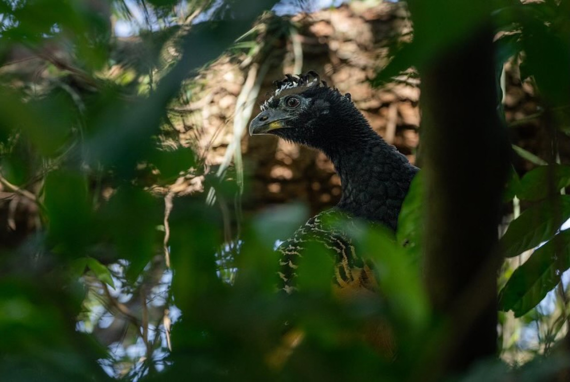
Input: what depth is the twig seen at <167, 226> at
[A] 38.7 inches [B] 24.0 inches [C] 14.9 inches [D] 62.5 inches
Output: [A]
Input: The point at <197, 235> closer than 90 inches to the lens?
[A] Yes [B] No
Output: [A]
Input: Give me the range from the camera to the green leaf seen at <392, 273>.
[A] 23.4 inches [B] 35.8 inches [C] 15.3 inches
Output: [B]
